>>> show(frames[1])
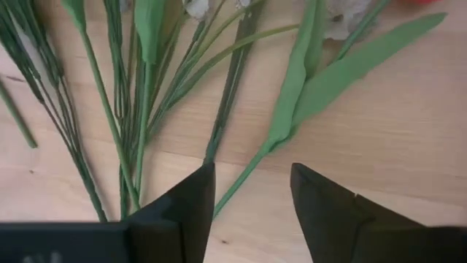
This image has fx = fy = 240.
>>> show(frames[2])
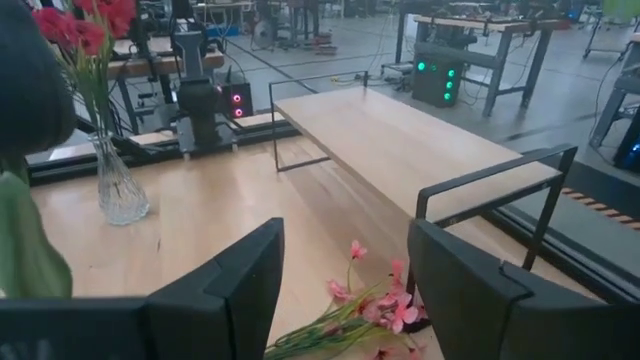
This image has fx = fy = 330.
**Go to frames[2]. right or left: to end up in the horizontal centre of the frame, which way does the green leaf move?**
right

